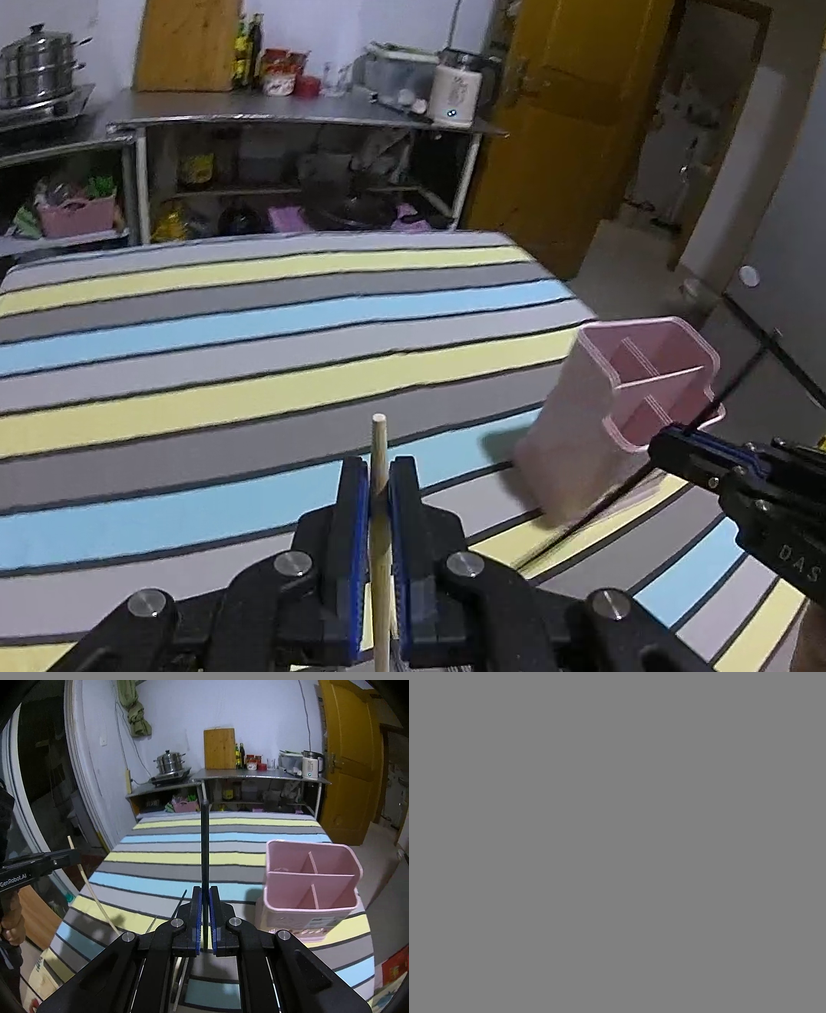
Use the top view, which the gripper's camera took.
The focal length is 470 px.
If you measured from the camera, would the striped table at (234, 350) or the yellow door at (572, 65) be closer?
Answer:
striped table
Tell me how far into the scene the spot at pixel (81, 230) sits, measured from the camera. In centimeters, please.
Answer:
98.7
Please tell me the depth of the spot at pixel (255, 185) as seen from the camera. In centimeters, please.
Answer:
148.4
